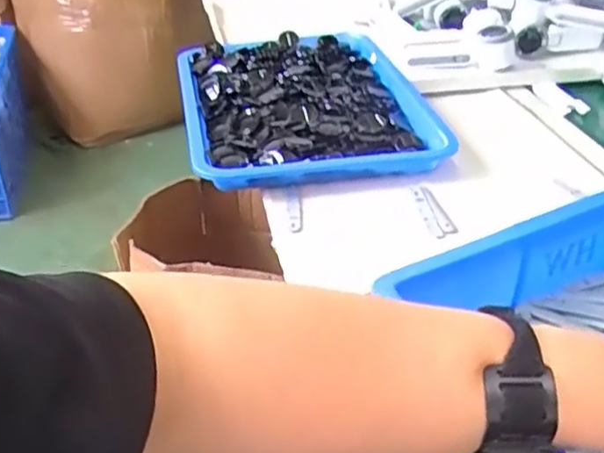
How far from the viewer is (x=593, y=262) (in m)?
0.62

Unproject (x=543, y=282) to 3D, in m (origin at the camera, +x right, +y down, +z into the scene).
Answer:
(0.215, 0.049, 0.594)

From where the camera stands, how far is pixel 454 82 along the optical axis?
1.04m

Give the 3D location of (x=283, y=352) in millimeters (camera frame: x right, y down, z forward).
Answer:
(-9, 59, 317)

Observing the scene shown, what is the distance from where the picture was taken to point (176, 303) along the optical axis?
330 millimetres

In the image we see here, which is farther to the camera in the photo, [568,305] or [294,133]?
[294,133]

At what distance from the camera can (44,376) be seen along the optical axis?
10.54 inches

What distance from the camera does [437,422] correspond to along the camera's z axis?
336 millimetres

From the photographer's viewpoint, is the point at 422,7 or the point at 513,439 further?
the point at 422,7

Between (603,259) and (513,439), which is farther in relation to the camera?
(603,259)

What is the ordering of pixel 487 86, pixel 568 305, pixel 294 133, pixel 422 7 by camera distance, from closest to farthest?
pixel 568 305 → pixel 294 133 → pixel 487 86 → pixel 422 7

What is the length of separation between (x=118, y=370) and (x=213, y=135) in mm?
673

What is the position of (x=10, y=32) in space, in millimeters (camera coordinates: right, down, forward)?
(-976, -650, 2275)

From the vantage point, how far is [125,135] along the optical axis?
8.403 ft

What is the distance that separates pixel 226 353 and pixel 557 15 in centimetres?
96.6

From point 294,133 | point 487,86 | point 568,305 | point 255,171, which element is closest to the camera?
point 568,305

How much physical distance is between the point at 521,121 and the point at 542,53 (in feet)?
0.36

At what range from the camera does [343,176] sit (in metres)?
0.81

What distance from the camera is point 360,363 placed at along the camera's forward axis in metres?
0.32

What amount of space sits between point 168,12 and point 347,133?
171.9 cm

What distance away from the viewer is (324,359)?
32.0cm

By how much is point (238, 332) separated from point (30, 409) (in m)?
0.10

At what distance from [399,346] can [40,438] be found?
16.6 centimetres
